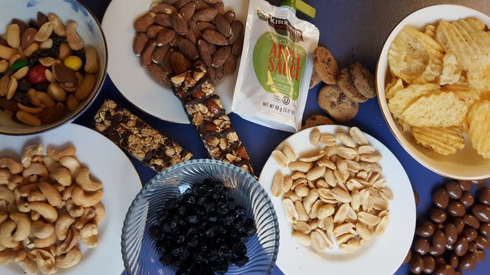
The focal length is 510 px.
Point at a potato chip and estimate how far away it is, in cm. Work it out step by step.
Pixel: (435, 111)
Endpoints: (401, 115), (467, 107)
Apparent size = √((467 − 401)² + (115 − 107)²) = 66 px
Physical size ≈ 6.4 cm
Distance = focal length × physical size ÷ apparent size = 510 × 6.4 ÷ 66 = 49.5 cm
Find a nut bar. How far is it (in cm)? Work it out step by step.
Pixel: (210, 117)
Endpoints: (183, 72), (252, 174)
Apparent size = √((252 − 183)² + (174 − 72)²) = 123 px
Physical size ≈ 12.3 cm
Distance = focal length × physical size ÷ apparent size = 510 × 12.3 ÷ 123 = 51.0 cm
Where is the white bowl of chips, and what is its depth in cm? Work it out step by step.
Pixel: (440, 89)
Endpoints: (430, 6), (450, 177)
Apparent size = √((450 − 430)² + (177 − 6)²) = 172 px
Physical size ≈ 16.8 cm
Distance = focal length × physical size ÷ apparent size = 510 × 16.8 ÷ 172 = 49.8 cm
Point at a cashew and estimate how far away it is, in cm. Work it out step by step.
Pixel: (85, 197)
Endpoints: (71, 196), (101, 198)
Apparent size = √((101 − 71)² + (198 − 196)²) = 30 px
Physical size ≈ 2.8 cm
Distance = focal length × physical size ÷ apparent size = 510 × 2.8 ÷ 30 = 47.6 cm
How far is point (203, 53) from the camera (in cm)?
51.2
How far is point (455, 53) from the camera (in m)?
0.486
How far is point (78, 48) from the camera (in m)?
0.483
